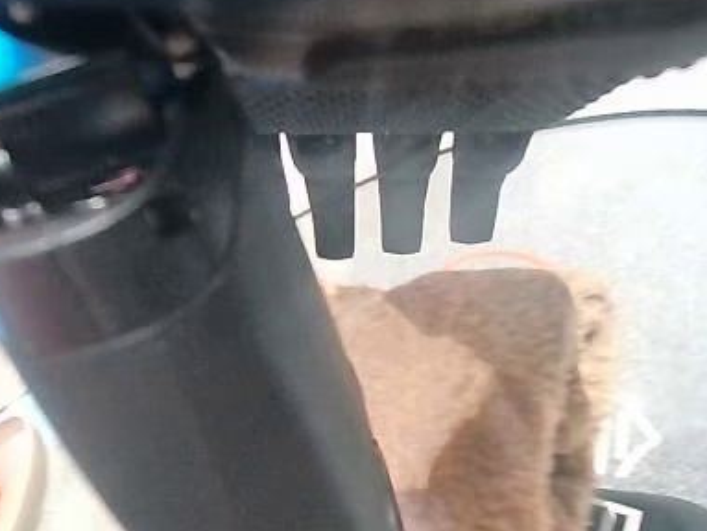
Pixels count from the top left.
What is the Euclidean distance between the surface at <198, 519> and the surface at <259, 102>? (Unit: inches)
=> 1.8 in
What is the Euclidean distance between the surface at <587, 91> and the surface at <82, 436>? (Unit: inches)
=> 2.6 in
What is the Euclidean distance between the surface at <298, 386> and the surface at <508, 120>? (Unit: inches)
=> 1.6 in
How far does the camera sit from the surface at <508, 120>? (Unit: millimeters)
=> 68 mm
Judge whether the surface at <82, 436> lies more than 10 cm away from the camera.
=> no
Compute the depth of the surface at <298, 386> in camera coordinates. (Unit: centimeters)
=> 6.1 cm
